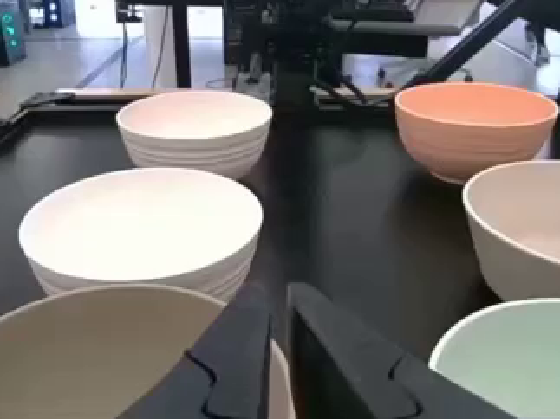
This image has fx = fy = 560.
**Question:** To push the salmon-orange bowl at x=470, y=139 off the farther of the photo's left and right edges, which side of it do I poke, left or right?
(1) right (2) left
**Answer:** 1

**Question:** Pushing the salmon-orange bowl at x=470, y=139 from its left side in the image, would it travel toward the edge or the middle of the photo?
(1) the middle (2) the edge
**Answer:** 2

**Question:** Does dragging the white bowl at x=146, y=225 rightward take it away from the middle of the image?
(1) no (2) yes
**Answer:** 1

